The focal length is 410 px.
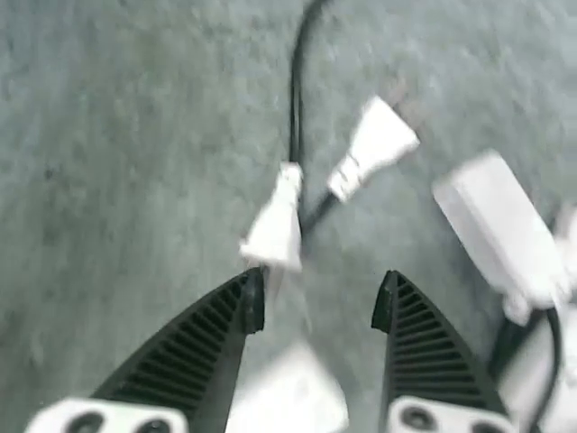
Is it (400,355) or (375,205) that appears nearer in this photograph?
(400,355)

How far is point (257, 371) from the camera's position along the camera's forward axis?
178 millimetres

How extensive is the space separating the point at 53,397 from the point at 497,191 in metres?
0.197

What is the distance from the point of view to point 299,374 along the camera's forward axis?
0.162 metres

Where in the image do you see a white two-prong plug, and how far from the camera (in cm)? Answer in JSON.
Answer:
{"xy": [275, 225], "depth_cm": 17.0}

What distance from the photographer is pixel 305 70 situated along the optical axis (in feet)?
0.569

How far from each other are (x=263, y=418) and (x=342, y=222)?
8.5cm

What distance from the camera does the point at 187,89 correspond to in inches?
6.64

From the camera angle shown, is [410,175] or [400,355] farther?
[410,175]

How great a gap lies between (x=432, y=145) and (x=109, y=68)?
13.9cm

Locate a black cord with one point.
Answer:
(296, 90)

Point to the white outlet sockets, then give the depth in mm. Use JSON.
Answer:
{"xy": [495, 225], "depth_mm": 157}

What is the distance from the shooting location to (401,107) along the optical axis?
0.586ft

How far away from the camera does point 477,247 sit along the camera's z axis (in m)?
0.167

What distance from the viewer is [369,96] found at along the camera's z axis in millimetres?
177

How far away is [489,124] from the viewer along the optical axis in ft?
0.601

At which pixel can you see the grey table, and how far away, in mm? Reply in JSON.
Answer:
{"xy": [108, 134], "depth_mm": 167}

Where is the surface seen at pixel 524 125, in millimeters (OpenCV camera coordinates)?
(108, -39, 185)

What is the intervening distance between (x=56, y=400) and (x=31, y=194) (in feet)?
0.282

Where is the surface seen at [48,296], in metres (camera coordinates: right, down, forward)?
(-0.096, 0.034, 0.168)
